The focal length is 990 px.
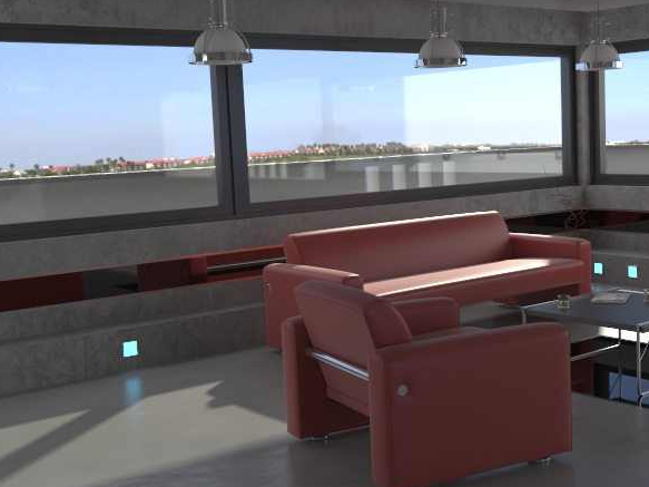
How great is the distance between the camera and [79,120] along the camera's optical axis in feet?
24.3

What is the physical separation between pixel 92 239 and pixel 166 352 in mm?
984

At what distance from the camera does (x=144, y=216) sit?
767 cm

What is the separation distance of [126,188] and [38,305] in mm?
1105

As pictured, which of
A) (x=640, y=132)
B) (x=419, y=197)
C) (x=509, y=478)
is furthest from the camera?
(x=640, y=132)

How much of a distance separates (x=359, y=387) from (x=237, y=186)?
3586mm

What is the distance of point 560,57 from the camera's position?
1034cm

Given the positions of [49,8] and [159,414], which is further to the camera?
[49,8]

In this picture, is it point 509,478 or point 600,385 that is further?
point 600,385

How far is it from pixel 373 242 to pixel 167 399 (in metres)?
2.24

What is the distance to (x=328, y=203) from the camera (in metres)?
8.66

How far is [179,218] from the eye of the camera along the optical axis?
25.7ft

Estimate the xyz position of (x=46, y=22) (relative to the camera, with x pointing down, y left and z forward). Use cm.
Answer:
(-153, 192, 706)

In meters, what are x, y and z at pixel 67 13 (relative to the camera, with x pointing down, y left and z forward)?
(-1.62, 1.80, 7.14)

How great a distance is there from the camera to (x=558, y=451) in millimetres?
4696

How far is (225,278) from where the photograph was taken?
8.00 m

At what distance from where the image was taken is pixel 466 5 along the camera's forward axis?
367 inches

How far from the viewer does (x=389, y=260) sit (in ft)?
25.7

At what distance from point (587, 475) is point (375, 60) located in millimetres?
5243

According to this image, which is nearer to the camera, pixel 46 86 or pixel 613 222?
pixel 46 86

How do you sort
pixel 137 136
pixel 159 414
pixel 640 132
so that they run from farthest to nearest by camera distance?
pixel 640 132 > pixel 137 136 > pixel 159 414

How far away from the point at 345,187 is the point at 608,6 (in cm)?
280

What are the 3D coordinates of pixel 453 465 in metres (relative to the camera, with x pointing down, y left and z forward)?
(1.00, -0.58, 4.43)
